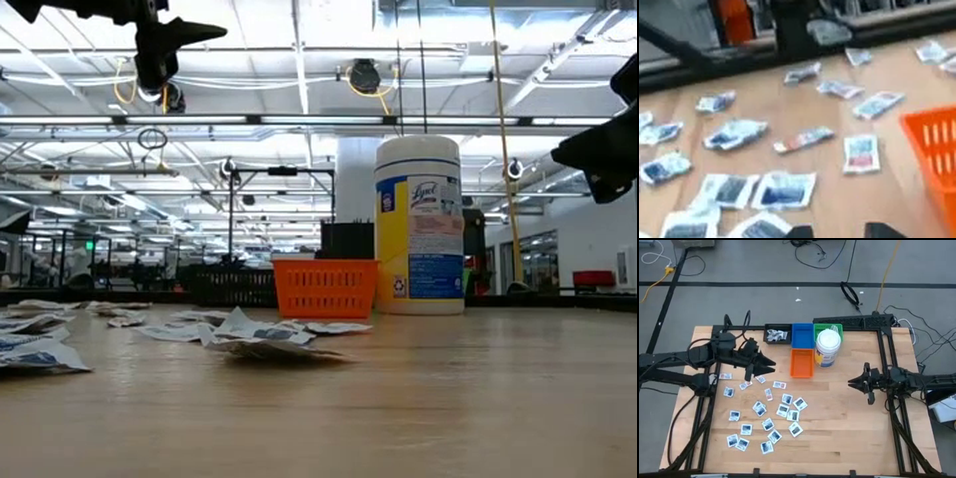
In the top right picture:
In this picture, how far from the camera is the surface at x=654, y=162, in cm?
Around 50.7 cm

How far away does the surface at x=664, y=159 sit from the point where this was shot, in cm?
Around 51.0 cm

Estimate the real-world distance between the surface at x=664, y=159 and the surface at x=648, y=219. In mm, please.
Around 105 mm

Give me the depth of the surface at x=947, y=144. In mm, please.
Around 378 mm

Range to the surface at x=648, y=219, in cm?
Around 41.5 cm

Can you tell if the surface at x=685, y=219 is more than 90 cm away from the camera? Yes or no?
No

